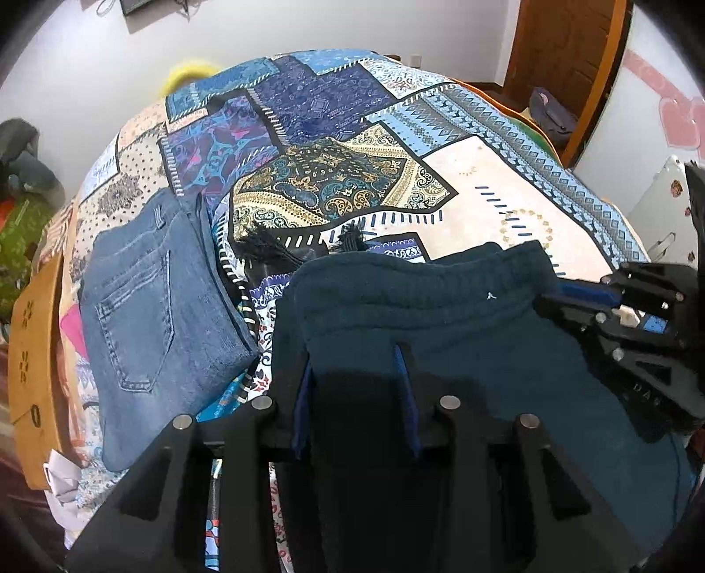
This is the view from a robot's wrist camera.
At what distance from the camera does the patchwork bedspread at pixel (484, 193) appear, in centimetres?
24.9 centimetres
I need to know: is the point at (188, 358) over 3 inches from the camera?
Yes
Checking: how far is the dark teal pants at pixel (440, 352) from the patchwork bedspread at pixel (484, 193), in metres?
0.198 metres
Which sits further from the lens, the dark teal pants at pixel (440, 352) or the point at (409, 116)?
The point at (409, 116)
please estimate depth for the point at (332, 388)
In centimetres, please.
9.4 centimetres
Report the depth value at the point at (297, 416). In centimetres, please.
7.5 centimetres
